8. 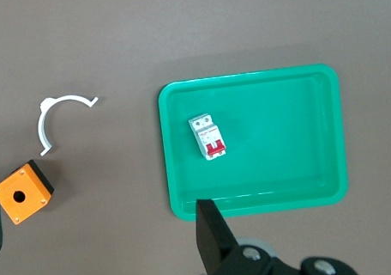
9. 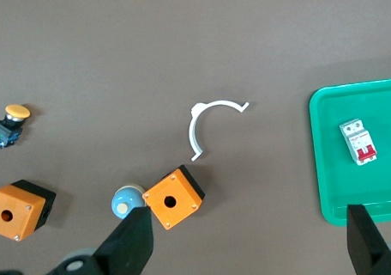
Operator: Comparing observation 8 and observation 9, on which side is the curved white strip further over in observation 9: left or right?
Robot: right
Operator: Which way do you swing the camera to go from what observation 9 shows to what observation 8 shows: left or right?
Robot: right
